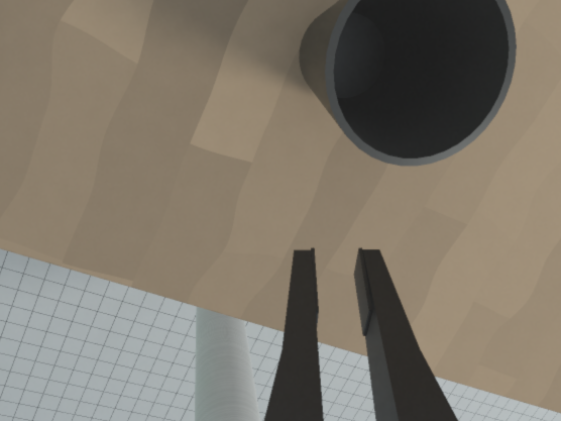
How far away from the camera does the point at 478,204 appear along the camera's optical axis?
11.31 inches

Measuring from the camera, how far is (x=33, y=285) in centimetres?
100.7

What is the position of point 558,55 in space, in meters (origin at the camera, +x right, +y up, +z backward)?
(0.168, 0.094, -0.258)

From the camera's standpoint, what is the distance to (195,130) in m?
0.239

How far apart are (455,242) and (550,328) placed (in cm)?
12.3

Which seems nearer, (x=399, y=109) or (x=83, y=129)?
(x=399, y=109)

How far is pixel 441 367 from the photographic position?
335 millimetres

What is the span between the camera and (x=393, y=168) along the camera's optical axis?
26.7cm

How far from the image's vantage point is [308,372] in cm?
9.0

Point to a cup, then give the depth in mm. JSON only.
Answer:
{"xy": [414, 59], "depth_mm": 211}

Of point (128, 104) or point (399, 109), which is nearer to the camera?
point (399, 109)

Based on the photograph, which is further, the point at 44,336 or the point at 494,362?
the point at 44,336

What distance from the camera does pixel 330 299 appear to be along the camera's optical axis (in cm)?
29.5

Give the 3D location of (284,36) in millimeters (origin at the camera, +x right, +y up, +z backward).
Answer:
(2, 92, -228)

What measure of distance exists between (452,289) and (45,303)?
38.81 inches

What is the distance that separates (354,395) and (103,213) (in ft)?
4.003

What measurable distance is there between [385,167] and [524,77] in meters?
0.099

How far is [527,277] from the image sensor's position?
12.50 inches
